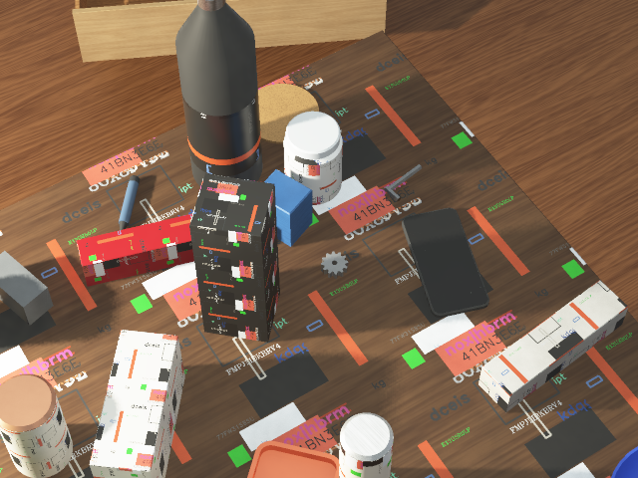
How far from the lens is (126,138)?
2909 millimetres

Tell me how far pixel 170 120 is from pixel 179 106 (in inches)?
1.76

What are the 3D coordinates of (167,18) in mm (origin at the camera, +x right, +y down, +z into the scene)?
(-301, -440, 2722)

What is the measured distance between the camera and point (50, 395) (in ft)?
4.56

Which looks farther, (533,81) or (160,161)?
(533,81)

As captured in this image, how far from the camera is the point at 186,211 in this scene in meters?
1.67

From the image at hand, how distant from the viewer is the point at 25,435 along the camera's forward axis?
4.530ft

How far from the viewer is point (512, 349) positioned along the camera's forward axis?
1512 mm

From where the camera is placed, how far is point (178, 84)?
9.823 ft

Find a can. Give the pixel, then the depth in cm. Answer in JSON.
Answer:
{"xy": [34, 426], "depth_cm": 137.4}

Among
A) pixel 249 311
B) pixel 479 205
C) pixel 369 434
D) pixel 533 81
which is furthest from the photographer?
pixel 533 81

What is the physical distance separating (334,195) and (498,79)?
1.42 meters

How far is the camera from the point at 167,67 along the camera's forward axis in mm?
3021

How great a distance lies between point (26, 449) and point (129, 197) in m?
0.38

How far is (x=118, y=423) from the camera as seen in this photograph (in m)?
1.40

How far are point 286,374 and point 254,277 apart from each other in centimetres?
14.7

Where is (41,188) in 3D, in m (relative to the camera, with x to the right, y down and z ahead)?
(-0.576, -0.104, 2.836)

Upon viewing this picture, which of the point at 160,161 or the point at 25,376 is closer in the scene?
the point at 25,376
